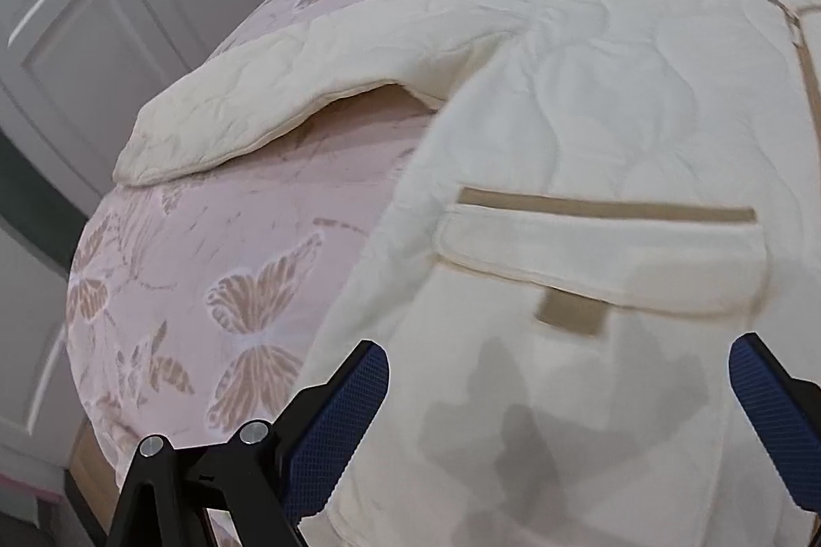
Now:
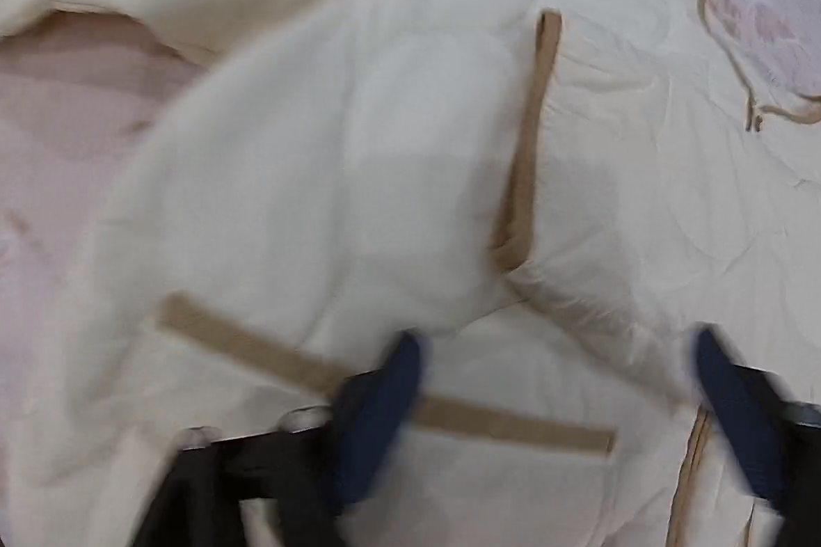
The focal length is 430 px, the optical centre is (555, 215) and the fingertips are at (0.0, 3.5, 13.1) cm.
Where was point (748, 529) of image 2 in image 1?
out of view
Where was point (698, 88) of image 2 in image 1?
[739, 17]
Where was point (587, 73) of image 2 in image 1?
[658, 37]
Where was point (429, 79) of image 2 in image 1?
[569, 67]
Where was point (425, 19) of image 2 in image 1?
[553, 43]
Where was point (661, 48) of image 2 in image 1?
[701, 5]
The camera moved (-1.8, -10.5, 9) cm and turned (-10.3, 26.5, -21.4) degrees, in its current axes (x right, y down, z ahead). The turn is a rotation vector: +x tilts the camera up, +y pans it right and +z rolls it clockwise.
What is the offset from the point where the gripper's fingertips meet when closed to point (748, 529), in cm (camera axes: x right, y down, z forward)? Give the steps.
Same point in image 1: out of view, so can't triangulate
Depth ~ 15.9 cm
Right of the camera ~ 9.9 cm
Down from the camera ~ 16.0 cm
Offset = (right, down, depth) - fingertips = (9.9, 16.0, 15.9) - (0.0, 3.5, 13.1) = (9.9, 12.5, 2.8) cm
Is that point where the fingertips would close? no
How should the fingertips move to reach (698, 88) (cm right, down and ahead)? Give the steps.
Same point in image 1: (739, 17)
Lens distortion: too large to triangulate
Depth ~ 23.5 cm
Right of the camera ~ 8.4 cm
Down from the camera ~ -7.5 cm
Offset = (right, down, depth) - fingertips = (8.4, -7.5, 23.5) - (0.0, 3.5, 13.1) = (8.4, -11.0, 10.4) cm
Is that point where the fingertips would close? no
